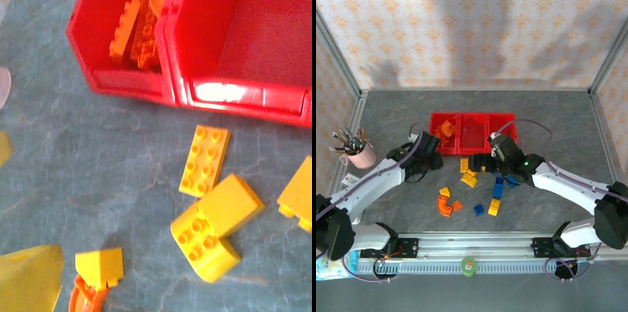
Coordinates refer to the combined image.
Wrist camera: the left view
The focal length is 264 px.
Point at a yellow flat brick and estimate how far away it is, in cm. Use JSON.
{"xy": [205, 162], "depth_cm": 23.6}
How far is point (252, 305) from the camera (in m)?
0.204
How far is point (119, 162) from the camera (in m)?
0.293
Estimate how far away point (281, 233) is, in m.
0.206
